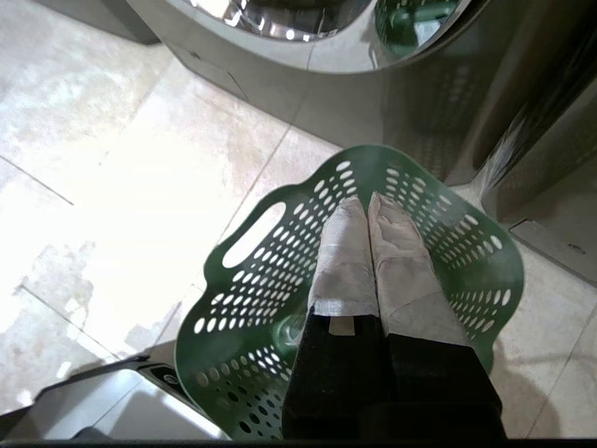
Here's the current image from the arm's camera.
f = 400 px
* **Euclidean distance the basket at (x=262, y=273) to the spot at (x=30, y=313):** 0.633 meters.
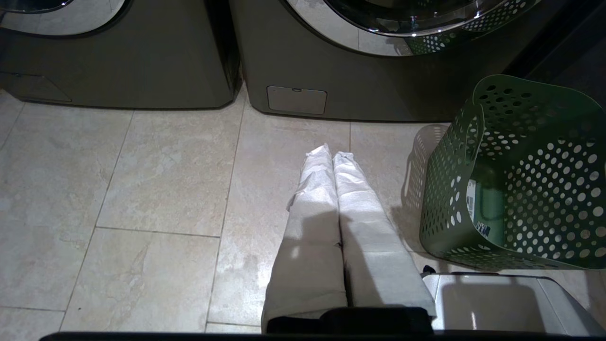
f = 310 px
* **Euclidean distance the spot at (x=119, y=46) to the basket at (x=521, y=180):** 1.069 meters.
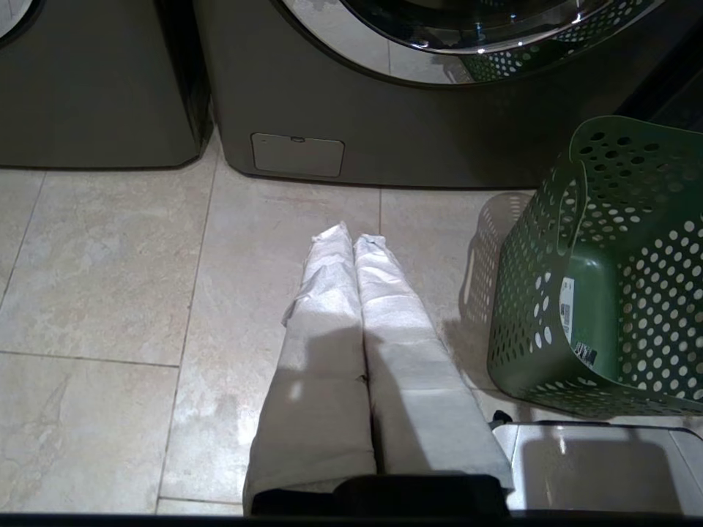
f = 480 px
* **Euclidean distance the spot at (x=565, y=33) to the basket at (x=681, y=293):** 0.441 meters.
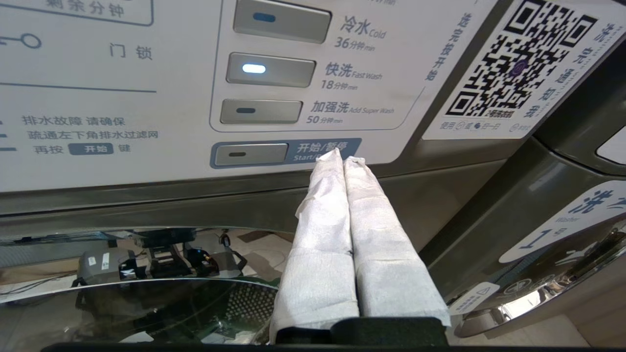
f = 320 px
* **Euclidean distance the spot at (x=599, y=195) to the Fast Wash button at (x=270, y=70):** 0.362 meters.
